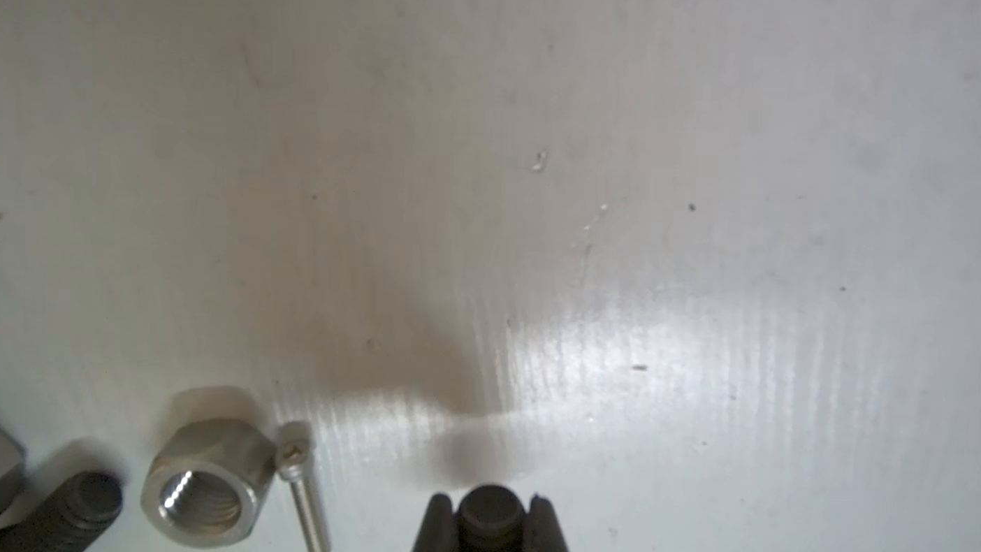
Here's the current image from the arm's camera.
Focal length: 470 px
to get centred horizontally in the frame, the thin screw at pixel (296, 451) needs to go right.
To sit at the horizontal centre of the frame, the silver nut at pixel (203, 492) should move right.
